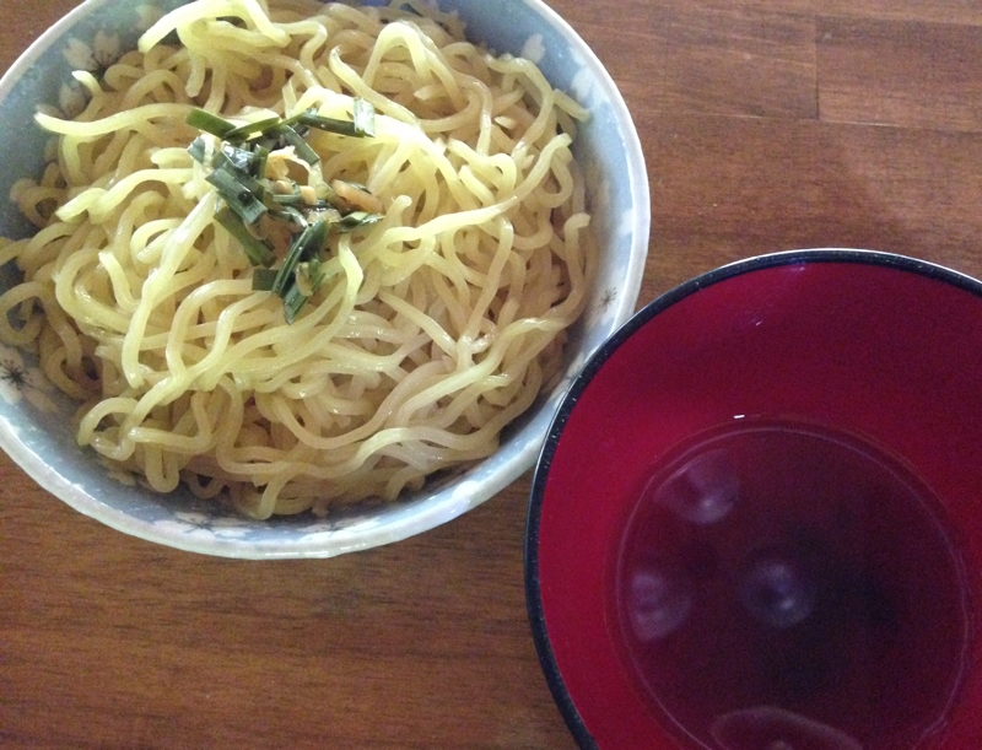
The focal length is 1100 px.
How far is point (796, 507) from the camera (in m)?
0.325
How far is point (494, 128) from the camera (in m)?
0.317
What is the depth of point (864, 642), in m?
0.310
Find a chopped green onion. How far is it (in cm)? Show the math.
Position in the image: (301, 253)
Edges: (274, 291), (324, 221)
Size in the image = √((324 − 274)² + (291 − 221)²) = 86 px
Actual size ≈ 2.2 cm
Depth = focal length × actual size / size in the image = 1100 × 2.2 / 86 = 28.1 cm
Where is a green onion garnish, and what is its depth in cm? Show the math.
Position in the image: (278, 199)
Edges: (258, 120), (309, 297)
Size in the image = √((309 − 258)² + (297 − 120)²) = 184 px
Actual size ≈ 4.8 cm
Depth = focal length × actual size / size in the image = 1100 × 4.8 / 184 = 28.7 cm
